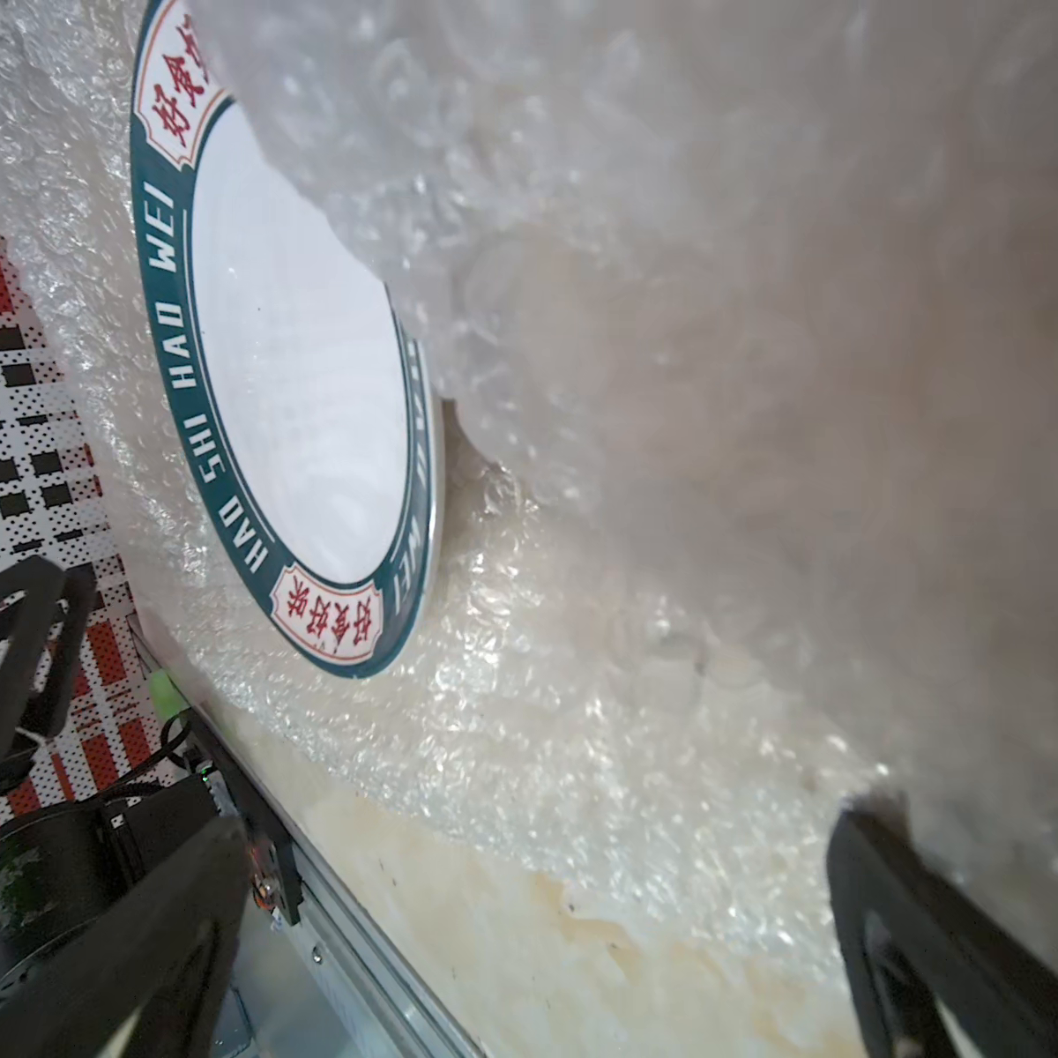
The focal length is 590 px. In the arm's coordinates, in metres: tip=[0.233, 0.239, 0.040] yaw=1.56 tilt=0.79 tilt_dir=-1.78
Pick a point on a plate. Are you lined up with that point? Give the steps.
Plate: at (298, 366)
Spot straight below the gripper: (651, 750)
Gap right in the picture ≈ -0.129 m
Gap up in the picture ≈ 0.064 m
Picture right, in the arm's axes = (cos(yaw), sin(yaw)) = (cos(1.56), sin(1.56)) = (0.011, 1.000)
Picture up, in the arm's axes = (-sin(yaw), cos(yaw)) = (-1.000, 0.011)
Move = gap right * picture right + gap up * picture up = -0.129 * (0.011, 1.000) + 0.064 * (-1.000, 0.011) = (-0.065, -0.128) m
New position = tip + move = (0.233, 0.239) + (-0.065, -0.128) = (0.168, 0.111) m
Distance to move = sqrt((-0.065)^2 + (-0.128)^2) = 0.144 m
Lined up (within 0.02 m)? 0.144 >= 0.02, so no
